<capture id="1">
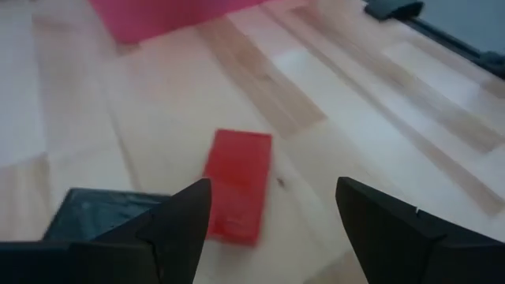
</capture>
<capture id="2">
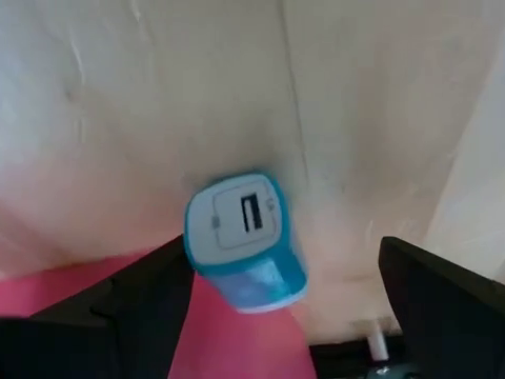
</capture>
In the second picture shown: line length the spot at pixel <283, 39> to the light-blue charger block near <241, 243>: 4.8 centimeters
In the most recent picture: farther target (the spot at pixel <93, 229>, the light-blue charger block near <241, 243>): The spot at pixel <93, 229>
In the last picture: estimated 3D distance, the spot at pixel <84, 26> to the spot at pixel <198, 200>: 4.8 centimeters
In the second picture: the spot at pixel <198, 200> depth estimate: 9.5 centimeters
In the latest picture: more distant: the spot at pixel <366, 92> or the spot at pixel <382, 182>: The spot at pixel <382, 182>
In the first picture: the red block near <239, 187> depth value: 13.5 centimeters
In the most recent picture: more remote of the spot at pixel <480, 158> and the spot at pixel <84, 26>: The spot at pixel <480, 158>
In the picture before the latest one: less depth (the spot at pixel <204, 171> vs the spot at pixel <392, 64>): The spot at pixel <204, 171>
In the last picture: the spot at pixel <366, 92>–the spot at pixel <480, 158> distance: 5.0 centimeters
